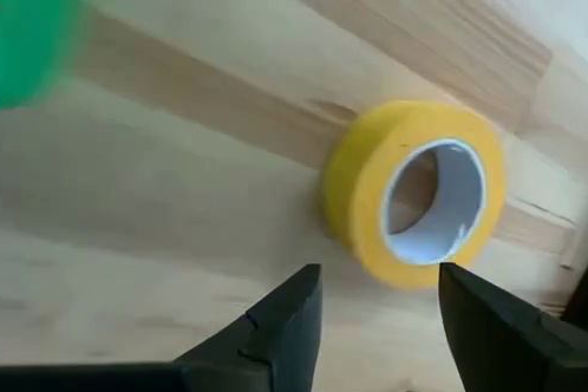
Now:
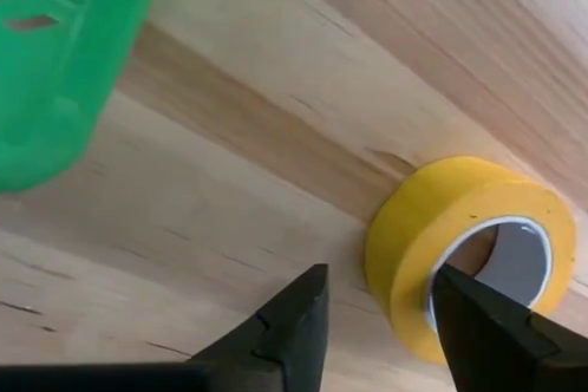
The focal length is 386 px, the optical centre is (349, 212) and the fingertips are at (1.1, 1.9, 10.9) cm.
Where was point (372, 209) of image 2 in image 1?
[323, 157]
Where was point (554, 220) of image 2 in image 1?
[476, 137]
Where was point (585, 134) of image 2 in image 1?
[497, 63]
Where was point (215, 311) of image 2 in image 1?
[198, 278]
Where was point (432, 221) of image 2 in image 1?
[371, 156]
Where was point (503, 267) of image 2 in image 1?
[449, 194]
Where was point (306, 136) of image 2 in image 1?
[252, 96]
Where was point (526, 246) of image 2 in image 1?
[463, 168]
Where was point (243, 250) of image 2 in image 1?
[214, 213]
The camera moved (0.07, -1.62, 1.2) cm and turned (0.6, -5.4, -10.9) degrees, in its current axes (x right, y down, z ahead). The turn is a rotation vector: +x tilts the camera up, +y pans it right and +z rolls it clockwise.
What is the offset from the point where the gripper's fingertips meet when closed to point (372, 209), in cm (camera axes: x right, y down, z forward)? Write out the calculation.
In image 1: (323, 157)
Lens distortion: small
Corrected for the turn = (323, 157) rotated by (-0.6, 5.4, 10.9) degrees = (370, 161)
Shift in y = 161 − 209 = -48 px
Pixels from centre = 161 − 212 = -51 px
Depth = (focal length × move down − pixels from centre × move ahead) ÷ shift = (386 × (-1.62) − (-51) × 1.2) ÷ (-48) = (-625.32 − (-61.2)) ÷ (-48) = -564.12 ÷ (-48) = 11.8 cm
Right of the camera = (x − centre x) × depth ÷ focal length = (372 − 349) × 11.8 ÷ 386 = 0.7 cm
Down from the camera = (y − centre y) × depth ÷ focal length = (209 − 212) × 11.8 ÷ 386 = -0.1 cm
Offset = (right, down, depth) − fingertips = (0.7, -0.1, 11.8) − (1.1, 1.9, 10.9) = (-0.4, -2.0, 0.9) cm
Between the fingers? no
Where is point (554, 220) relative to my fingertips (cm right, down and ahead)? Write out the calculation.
In image 1: (476, 137)
Lens distortion: small
Corrected for the turn = (476, 137) rotated by (-0.6, 5.4, 10.9) degrees = (529, 168)
Shift in y = 168 − 220 = -52 px
Pixels from centre = 168 − 212 = -44 px
Depth = (focal length × move down − pixels from centre × move ahead) ÷ shift = (386 × (-1.62) − (-44) × 1.2) ÷ (-52) = (-625.32 − (-52.8)) ÷ (-52) = -572.52 ÷ (-52) = 11.0 cm
Right of the camera = (x − centre x) × depth ÷ focal length = (554 − 349) × 11.0 ÷ 386 = 5.8 cm
Down from the camera = (y − centre y) × depth ÷ focal length = (220 − 212) × 11.0 ÷ 386 = 0.2 cm
Offset = (right, down, depth) − fingertips = (5.8, 0.2, 11.0) − (1.1, 1.9, 10.9) = (4.7, -1.7, 0.1) cm
Between the fingers? maybe
